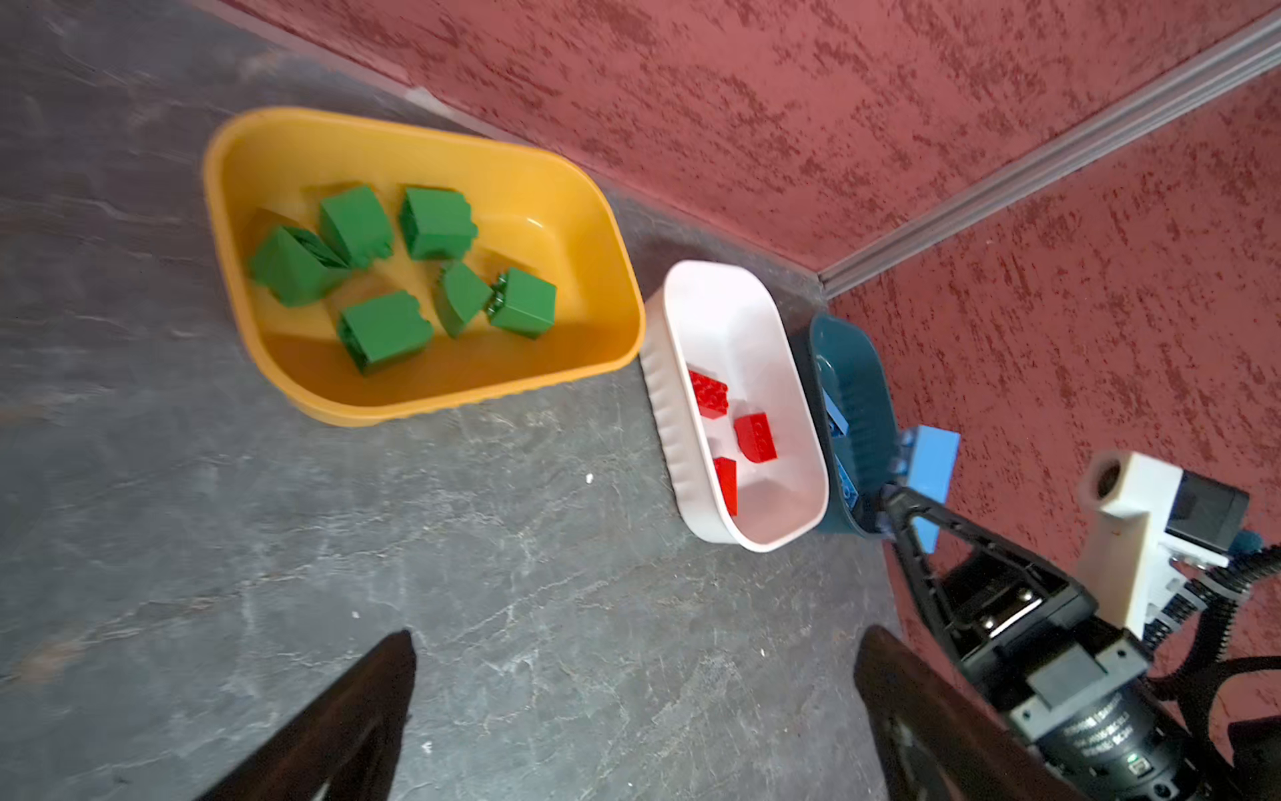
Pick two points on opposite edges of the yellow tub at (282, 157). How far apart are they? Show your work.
Real span ≈ 24.7 cm
Edges: (227, 286), (607, 203)
Span in pixels = √((607 − 227)² + (286 − 203)²) = 389 px
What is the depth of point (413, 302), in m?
0.280
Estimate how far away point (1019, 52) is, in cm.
41.4
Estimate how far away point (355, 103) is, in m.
0.330
